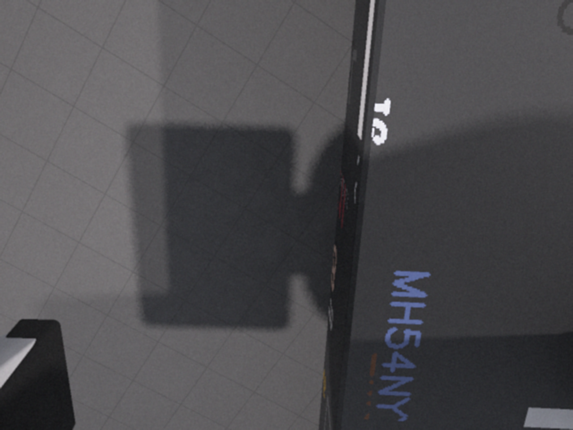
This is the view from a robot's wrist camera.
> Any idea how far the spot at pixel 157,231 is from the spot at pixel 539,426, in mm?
Approximately 82 mm
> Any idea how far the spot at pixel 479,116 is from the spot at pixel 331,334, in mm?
Approximately 55 mm
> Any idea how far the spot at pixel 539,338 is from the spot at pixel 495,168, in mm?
Approximately 30 mm
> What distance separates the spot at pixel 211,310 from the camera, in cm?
Approximately 11.9 cm
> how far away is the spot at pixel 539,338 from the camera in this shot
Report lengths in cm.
Approximately 8.5 cm
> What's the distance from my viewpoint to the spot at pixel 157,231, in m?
Approximately 0.112 m
